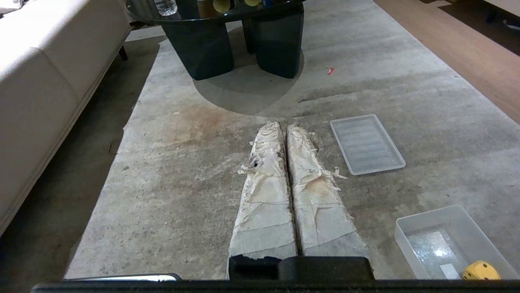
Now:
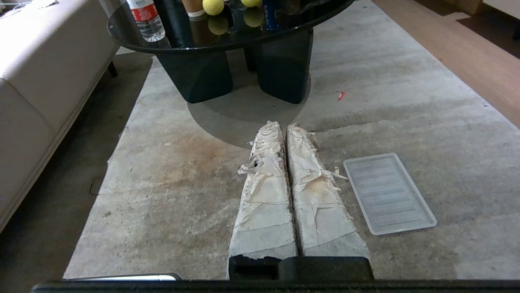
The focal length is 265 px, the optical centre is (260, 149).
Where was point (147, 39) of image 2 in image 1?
[162, 13]
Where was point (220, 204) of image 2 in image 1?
[224, 157]
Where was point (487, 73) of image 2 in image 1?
[461, 50]
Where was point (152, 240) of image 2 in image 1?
[166, 186]
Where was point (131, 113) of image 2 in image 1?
[142, 90]
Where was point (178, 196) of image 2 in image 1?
[187, 153]
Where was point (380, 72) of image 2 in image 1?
[366, 51]
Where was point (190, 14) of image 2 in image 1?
out of view
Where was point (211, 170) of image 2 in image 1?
[215, 132]
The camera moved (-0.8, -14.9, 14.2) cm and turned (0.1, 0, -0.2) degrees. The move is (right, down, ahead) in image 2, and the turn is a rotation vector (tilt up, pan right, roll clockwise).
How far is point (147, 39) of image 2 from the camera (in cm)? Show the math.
Same point in image 1: (162, 13)
Lens distortion: small
With the camera's turn undone = (162, 13) rotated by (-0.1, 0, 0.2) degrees = (163, 13)
Shift in y = 13 - 39 = -26 px
Pixels from centre = 13 - 149 = -136 px
Depth = (focal length * move down - pixels from centre * move ahead) / shift = (265 * (-14.9) - (-136) * 14.2) / (-26) = (-3948.5 - (-1931.2)) / (-26) = -2017.3 / (-26) = 77.6 cm
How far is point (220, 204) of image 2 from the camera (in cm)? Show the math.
Same point in image 1: (224, 157)
Lens distortion: small
With the camera's turn undone = (224, 157) rotated by (-0.1, 0, 0.2) degrees = (224, 157)
Shift in y = 157 - 204 = -47 px
Pixels from centre = 157 - 149 = 8 px
Depth = (focal length * move down - pixels from centre * move ahead) / shift = (265 * (-14.9) - 8 * 14.2) / (-47) = (-3948.5 - 113.6) / (-47) = -4062.1 / (-47) = 86.4 cm
